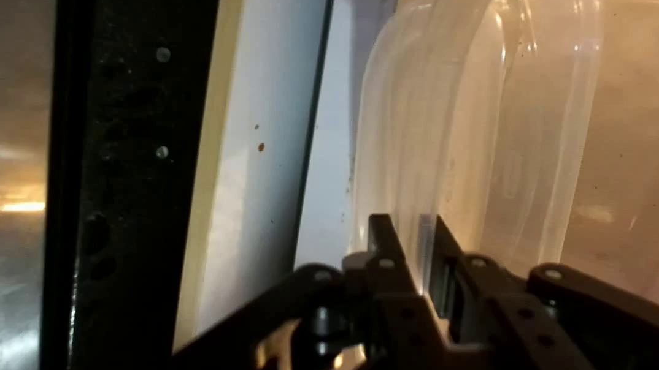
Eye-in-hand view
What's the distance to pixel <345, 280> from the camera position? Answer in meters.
About 0.125 m.
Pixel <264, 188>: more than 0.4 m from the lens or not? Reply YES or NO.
NO.
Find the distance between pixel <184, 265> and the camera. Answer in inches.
About 10.4 in.
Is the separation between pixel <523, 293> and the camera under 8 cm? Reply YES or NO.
NO.
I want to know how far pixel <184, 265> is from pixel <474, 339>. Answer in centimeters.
About 19.4 cm.
